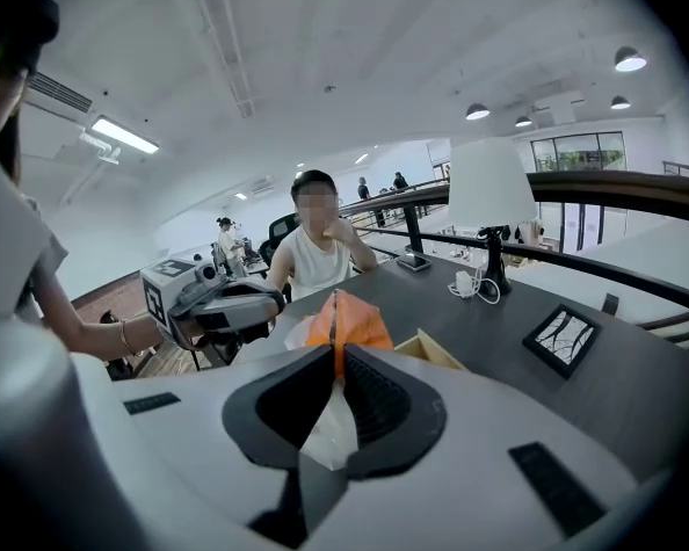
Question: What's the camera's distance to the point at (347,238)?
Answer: 30 inches

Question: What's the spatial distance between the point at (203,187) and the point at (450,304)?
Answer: 182 inches

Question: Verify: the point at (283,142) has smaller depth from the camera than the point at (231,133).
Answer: Nope

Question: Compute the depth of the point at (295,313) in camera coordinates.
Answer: 25 inches

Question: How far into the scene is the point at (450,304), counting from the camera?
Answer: 16 inches

